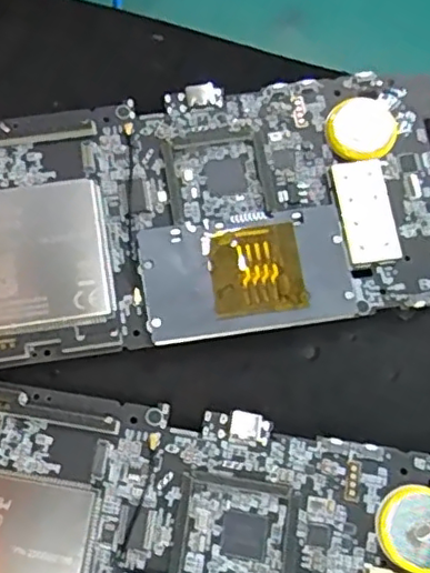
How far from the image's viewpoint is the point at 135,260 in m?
0.189

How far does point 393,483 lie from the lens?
17.9 cm

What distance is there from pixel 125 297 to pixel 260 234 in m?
0.042

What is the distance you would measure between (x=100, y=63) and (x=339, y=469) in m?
0.139

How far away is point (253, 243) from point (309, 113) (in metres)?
0.046

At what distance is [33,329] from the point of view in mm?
181

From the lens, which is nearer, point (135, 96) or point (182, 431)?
point (182, 431)

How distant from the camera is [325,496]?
0.177 meters

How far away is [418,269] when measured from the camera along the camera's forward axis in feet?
0.648

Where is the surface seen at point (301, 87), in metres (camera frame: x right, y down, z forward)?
(0.026, -0.061, 0.206)

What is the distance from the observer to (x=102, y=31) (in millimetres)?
214

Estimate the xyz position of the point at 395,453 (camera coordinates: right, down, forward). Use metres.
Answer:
(0.045, 0.043, 0.180)

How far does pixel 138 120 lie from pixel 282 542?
0.405 ft

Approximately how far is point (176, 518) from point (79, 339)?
0.174ft

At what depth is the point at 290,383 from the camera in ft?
0.636

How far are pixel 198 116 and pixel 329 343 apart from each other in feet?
0.253

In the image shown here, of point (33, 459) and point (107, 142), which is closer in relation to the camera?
point (33, 459)

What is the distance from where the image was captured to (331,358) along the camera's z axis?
7.69 inches

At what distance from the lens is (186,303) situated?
0.605ft

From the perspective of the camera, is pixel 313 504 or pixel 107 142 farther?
pixel 107 142

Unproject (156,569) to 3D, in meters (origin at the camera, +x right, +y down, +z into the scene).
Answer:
(-0.015, 0.070, 0.169)
